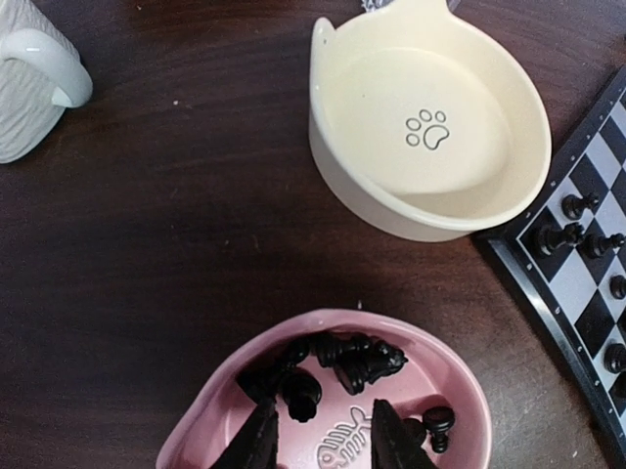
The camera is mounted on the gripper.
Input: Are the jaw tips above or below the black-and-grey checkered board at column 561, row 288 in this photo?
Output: In the photo, the jaw tips are below the black-and-grey checkered board at column 561, row 288.
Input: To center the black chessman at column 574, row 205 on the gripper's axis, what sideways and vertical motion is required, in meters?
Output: It's 0.142 m right and 0.045 m up.
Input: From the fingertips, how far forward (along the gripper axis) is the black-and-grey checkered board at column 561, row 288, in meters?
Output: The black-and-grey checkered board at column 561, row 288: 0.064 m.
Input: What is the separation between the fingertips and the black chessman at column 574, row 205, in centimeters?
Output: About 17.1 cm from the black chessman at column 574, row 205.
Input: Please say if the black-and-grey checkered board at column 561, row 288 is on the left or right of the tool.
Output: That's right.
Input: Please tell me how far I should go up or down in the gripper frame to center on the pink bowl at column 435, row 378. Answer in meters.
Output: It's 0.027 m down in the gripper's frame.
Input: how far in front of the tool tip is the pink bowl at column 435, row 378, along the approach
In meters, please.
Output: Something like 0.038 m.
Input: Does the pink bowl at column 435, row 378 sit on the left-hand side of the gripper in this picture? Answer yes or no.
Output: no
